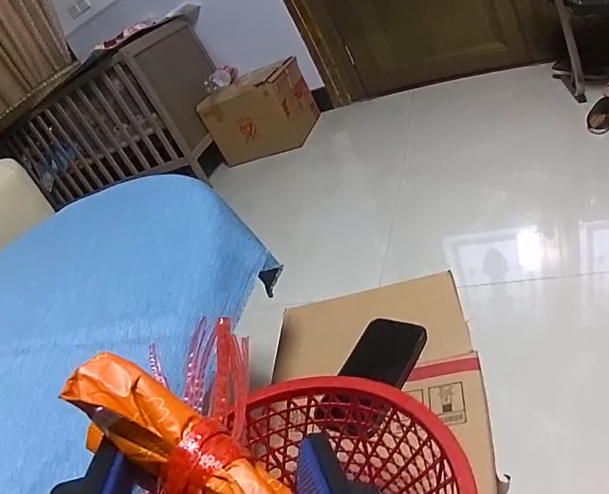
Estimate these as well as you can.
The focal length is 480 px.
Nearer to camera: the point at (277, 245), or the point at (159, 338)? The point at (159, 338).
Depth check: is the point at (425, 180) in front of the point at (483, 459) from the camera's point of view? No.
Compute the norm of the vector from the point at (483, 459) to the point at (28, 189). No need to be exact. 1.2m.
Distance of the point at (79, 10) from the lens? No need to be exact. 2.5m.
How much farther into the scene does the point at (321, 29) lie than the point at (28, 189)? No need to be exact. 1.2m.
